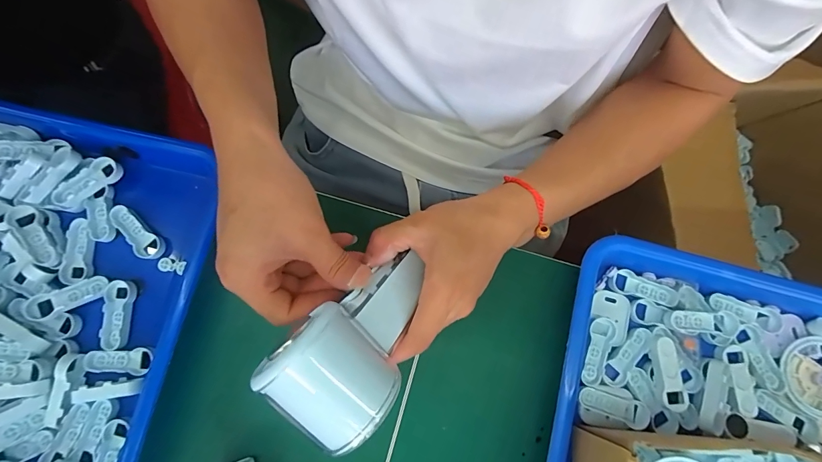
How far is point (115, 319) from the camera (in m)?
0.28
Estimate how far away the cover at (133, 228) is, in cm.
29.2
